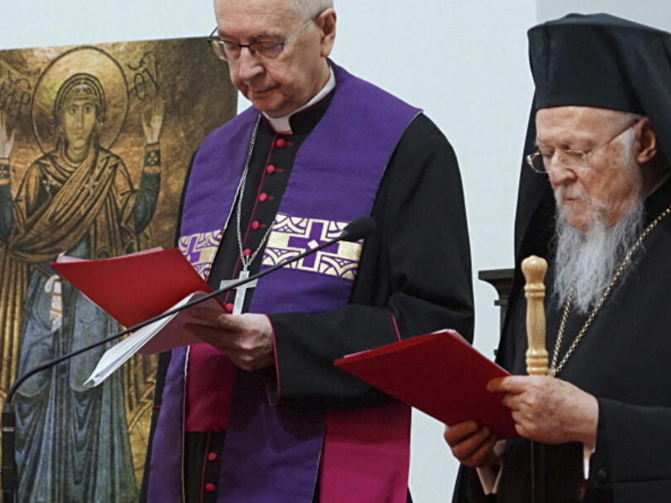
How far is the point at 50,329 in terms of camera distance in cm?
575

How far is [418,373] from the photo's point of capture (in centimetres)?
277

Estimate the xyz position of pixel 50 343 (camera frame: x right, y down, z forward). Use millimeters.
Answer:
(-1217, 391, 5741)

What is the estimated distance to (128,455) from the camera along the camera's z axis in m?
5.65

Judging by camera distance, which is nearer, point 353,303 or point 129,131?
point 353,303

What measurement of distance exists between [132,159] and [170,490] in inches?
105

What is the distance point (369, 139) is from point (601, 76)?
2.43 ft

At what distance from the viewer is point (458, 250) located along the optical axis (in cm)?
340

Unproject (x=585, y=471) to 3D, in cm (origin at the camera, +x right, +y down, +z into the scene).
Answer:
(53, 46, 286)

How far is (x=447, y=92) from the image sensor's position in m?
5.84

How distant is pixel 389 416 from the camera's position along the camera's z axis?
3.35m

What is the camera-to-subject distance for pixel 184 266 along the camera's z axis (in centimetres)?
293

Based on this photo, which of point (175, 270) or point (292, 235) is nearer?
point (175, 270)

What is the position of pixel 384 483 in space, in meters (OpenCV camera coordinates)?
(0.12, 0.57, 3.31)

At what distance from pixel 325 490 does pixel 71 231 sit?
2.82m

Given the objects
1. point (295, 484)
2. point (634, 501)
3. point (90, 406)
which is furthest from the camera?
point (90, 406)

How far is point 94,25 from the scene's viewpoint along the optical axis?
19.6 feet

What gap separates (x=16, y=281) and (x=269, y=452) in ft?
9.18

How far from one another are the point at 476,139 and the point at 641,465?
3190 millimetres

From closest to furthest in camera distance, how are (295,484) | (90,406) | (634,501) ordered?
1. (634,501)
2. (295,484)
3. (90,406)

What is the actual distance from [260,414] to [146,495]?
1.37 ft

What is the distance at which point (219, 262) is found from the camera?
140 inches
